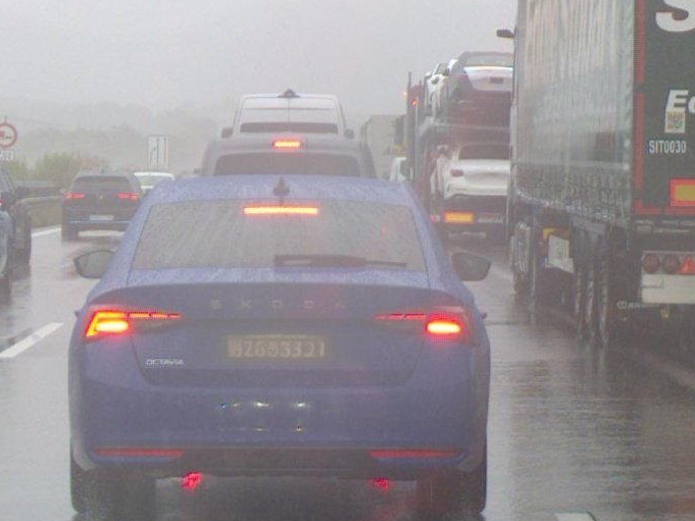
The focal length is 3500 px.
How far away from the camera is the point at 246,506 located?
13775 millimetres

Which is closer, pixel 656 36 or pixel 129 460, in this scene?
pixel 129 460

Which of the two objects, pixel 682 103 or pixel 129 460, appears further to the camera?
pixel 682 103

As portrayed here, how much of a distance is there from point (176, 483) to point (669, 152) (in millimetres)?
12935

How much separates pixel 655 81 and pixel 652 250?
50.3 inches

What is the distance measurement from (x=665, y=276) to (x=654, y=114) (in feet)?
8.92

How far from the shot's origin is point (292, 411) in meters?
13.7

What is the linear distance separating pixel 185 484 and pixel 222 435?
0.34 m

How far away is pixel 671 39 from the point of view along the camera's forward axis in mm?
26370

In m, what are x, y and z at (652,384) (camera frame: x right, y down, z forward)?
(2.30, 0.93, 26.37)

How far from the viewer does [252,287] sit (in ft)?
45.2

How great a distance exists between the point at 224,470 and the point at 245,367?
0.41 meters

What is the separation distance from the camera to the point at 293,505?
13.8 meters

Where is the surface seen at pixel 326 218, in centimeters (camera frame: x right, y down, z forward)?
(-8, -17, 1381)

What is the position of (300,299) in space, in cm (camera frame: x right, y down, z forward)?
(-18, 15, 1379)

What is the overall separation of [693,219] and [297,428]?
1295cm

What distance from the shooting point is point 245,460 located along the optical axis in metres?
13.8

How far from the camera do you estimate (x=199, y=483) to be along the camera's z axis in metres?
14.0

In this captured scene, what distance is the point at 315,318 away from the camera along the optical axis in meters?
13.8

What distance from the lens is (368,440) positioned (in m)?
13.8
